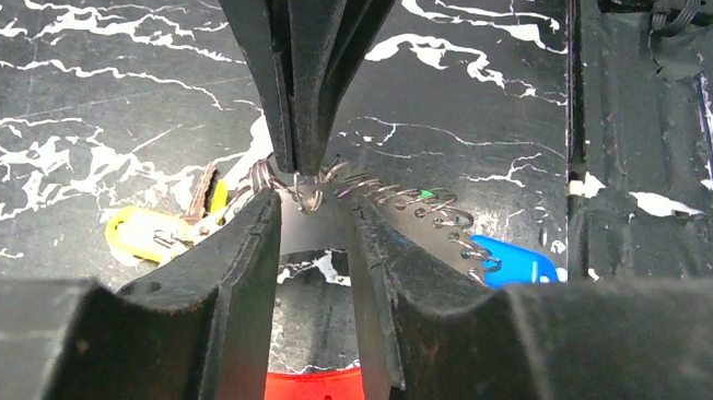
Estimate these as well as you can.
### In the frame, are the jaws right or left of the yellow tag at (x=142, y=231)?
Options: right | left
right

### The yellow tag at (x=142, y=231) doesn't move. Which way, right or left, does the blue tag at (x=526, y=268) need to travel in the image to reach it?
Options: left | right
left

